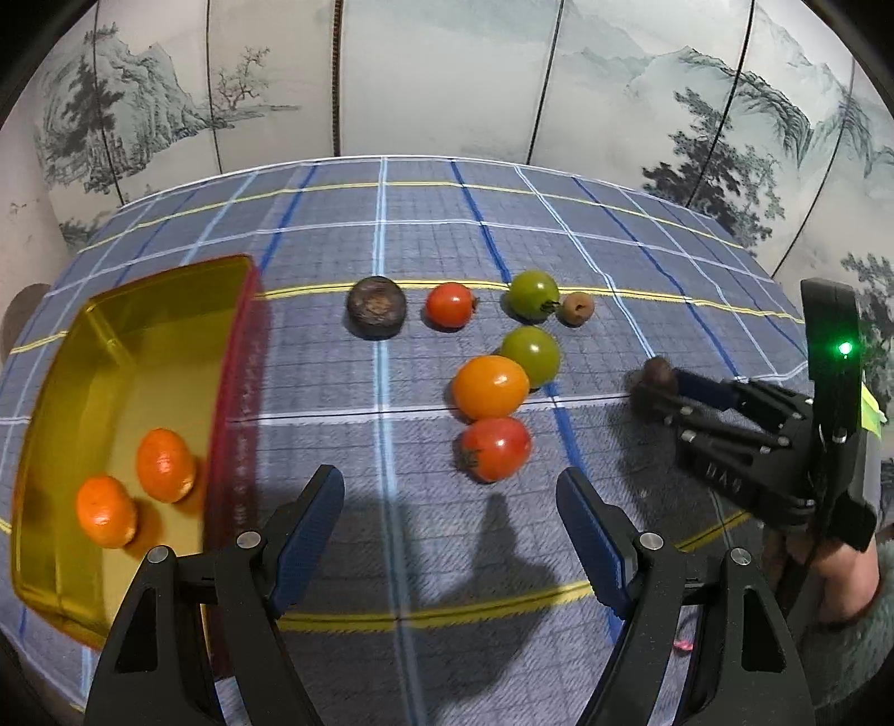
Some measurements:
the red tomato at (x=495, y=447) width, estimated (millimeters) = 34
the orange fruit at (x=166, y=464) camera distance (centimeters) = 12.2
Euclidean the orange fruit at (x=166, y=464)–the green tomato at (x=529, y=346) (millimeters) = 203
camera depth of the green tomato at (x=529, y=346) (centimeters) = 18.6
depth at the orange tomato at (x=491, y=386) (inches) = 6.6
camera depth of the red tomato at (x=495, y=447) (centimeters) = 15.2
